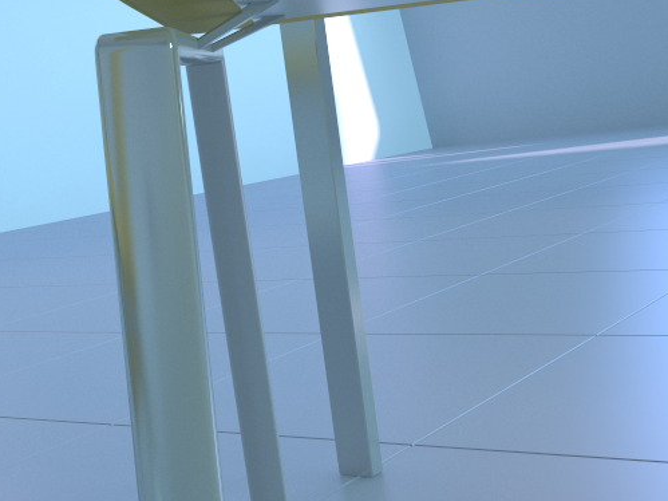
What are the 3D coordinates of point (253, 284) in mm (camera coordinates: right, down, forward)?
(-50, 21, 751)

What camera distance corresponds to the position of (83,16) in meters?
4.35

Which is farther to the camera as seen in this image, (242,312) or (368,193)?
(368,193)

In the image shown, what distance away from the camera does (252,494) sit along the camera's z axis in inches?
30.6

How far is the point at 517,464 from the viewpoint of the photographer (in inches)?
35.2

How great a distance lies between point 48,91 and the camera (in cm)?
422

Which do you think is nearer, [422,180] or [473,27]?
[422,180]

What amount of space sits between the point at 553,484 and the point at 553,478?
12 millimetres

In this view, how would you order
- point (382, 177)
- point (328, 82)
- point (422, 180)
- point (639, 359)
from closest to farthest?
point (328, 82) → point (639, 359) → point (422, 180) → point (382, 177)

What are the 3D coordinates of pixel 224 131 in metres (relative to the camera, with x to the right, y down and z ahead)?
(-0.07, -0.07, 0.73)

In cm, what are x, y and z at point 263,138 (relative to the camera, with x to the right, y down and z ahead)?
(-30, -48, 509)

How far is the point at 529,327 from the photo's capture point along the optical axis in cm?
138

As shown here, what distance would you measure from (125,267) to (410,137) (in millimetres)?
5638

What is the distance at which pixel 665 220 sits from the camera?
84.5 inches

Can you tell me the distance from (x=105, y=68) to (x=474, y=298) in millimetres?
1299

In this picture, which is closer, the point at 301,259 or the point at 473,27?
the point at 301,259

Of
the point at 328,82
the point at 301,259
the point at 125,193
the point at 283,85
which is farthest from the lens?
the point at 283,85

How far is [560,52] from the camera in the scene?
5591mm

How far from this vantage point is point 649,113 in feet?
17.7

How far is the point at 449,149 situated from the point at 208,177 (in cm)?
505

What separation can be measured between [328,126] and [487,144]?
4.96 metres

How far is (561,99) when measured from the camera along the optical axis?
5.63 m

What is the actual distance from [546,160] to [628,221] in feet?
6.38
